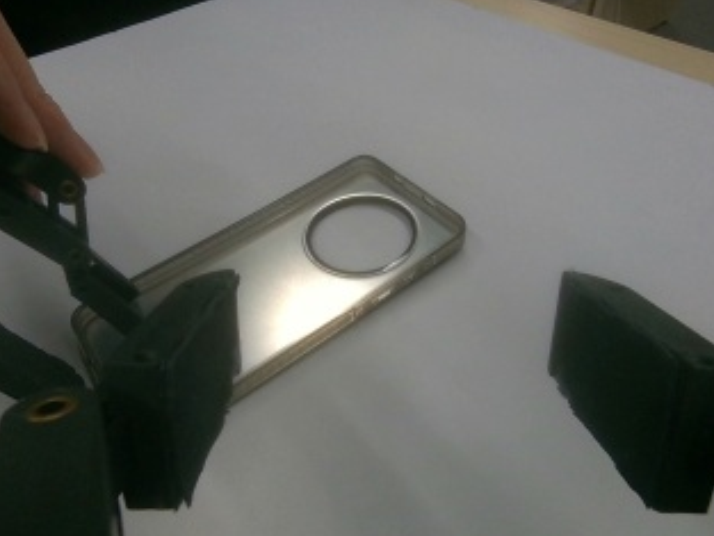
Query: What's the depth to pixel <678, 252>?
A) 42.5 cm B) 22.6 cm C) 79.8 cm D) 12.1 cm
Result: B)
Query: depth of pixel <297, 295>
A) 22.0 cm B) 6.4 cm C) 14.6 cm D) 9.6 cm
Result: A)
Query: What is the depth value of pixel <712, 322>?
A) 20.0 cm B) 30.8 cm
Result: A)
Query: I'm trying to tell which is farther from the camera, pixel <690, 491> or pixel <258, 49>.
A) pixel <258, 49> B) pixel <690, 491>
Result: A)
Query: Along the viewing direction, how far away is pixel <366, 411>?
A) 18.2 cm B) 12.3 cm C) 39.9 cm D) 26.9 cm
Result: A)
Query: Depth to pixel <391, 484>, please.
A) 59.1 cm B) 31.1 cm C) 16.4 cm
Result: C)
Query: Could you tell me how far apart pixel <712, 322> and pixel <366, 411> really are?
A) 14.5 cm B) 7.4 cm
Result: A)
